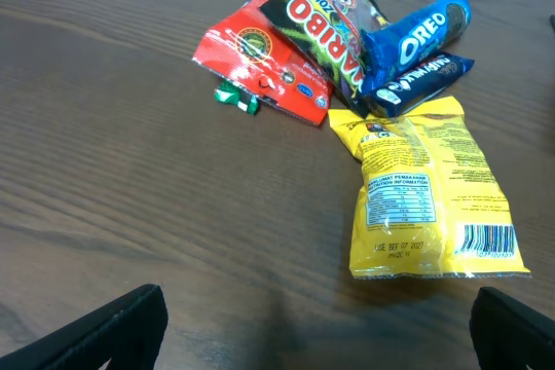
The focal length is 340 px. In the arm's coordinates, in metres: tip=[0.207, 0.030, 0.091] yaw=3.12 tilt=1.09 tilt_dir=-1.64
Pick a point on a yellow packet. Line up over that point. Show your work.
Yellow packet: pixel (433, 231)
Where the gripper would land: (295, 360)
Gap right in the image ≈ 0.075 m
Gap up in the image ≈ 0.064 m
Image right, in the arm's axes = (cos(yaw), sin(yaw)) = (cos(3.12), sin(3.12)) = (-1.000, 0.022)
Image up, in the arm's axes = (-sin(yaw), cos(yaw)) = (-0.022, -1.000)
Move = gap right · image right + gap up · image up = 0.075 · (-1.000, 0.022) + 0.064 · (-0.022, -1.000) = (-0.076, -0.062) m
Target = tip + move = (0.207, 0.030) + (-0.076, -0.062) = (0.131, -0.032) m
Length of the move = √((-0.076)² + (-0.062)²) = 0.098 m
Lined up already (within 0.02 m)? 0.098 ≥ 0.02, so no
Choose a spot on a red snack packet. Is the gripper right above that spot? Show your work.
Red snack packet: pixel (244, 51)
Where the gripper would land: (295, 360)
Gap right in the image ≈ -0.054 m
Gap up in the image ≈ 0.212 m
Image right, in the arm's axes = (cos(yaw), sin(yaw)) = (cos(3.12), sin(3.12)) = (-1.000, 0.022)
Image up, in the arm's axes = (-sin(yaw), cos(yaw)) = (-0.022, -1.000)
Move = gap right · image right + gap up · image up = -0.054 · (-1.000, 0.022) + 0.212 · (-0.022, -1.000) = (0.049, -0.213) m
Target = tip + move = (0.207, 0.030) + (0.049, -0.213) = (0.256, -0.183) m
Length of the move = √(0.049² + (-0.213)²) = 0.219 m
Lined up (within 0.02 m)? 0.219 ≥ 0.02, so no
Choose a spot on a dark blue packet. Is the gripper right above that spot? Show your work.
Dark blue packet: pixel (417, 86)
Where the gripper would land: (295, 360)
Gap right in the image ≈ 0.093 m
Gap up in the image ≈ 0.208 m
Image right, in the arm's axes = (cos(yaw), sin(yaw)) = (cos(3.12), sin(3.12)) = (-1.000, 0.022)
Image up, in the arm's axes = (-sin(yaw), cos(yaw)) = (-0.022, -1.000)
Move = gap right · image right + gap up · image up = 0.093 · (-1.000, 0.022) + 0.208 · (-0.022, -1.000) = (-0.098, -0.206) m
Target = tip + move = (0.207, 0.030) + (-0.098, -0.206) = (0.109, -0.176) m
Length of the move = √((-0.098)² + (-0.206)²) = 0.228 m
Lined up (within 0.02 m)? 0.228 ≥ 0.02, so no
